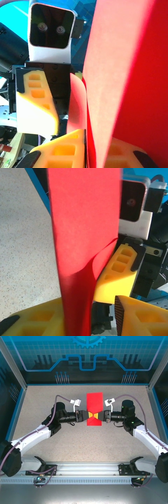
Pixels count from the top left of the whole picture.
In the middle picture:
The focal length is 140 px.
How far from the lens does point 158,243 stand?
0.508ft

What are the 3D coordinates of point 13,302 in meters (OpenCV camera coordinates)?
(-0.170, 0.122, 0.339)

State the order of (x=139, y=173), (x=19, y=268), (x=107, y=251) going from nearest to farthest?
(x=107, y=251) < (x=19, y=268) < (x=139, y=173)

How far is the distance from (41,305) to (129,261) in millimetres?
79

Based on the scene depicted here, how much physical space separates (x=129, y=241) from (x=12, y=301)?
0.32 metres

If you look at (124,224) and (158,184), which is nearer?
(158,184)

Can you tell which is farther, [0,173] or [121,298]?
[0,173]

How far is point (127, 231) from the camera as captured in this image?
16.5cm

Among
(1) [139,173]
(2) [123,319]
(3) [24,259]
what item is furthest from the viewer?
(1) [139,173]

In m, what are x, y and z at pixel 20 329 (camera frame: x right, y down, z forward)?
(-0.025, 0.031, 0.055)

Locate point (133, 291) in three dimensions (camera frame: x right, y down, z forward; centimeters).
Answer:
(6.1, 4.9, 16.5)

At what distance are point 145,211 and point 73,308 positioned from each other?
12.4 centimetres

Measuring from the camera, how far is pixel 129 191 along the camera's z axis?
13.0 centimetres

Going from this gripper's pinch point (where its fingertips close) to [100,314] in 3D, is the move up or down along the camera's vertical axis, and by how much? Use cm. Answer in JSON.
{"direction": "down", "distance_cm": 15.8}

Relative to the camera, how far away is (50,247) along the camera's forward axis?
1.805ft

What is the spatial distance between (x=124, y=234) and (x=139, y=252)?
0.154 feet

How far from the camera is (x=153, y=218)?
0.667 feet

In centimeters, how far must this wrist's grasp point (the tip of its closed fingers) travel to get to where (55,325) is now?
4.1

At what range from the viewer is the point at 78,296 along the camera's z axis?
0.07 m

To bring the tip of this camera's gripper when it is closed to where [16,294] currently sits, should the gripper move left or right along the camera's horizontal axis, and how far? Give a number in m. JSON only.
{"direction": "left", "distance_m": 0.177}

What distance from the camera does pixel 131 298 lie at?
0.258ft

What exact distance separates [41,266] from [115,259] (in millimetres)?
388

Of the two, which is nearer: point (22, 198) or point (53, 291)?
point (53, 291)

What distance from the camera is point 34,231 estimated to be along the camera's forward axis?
1.647 ft

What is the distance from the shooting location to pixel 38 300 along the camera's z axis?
1.323ft

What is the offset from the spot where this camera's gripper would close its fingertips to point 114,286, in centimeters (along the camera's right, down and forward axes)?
(1.6, -0.7, 1.2)
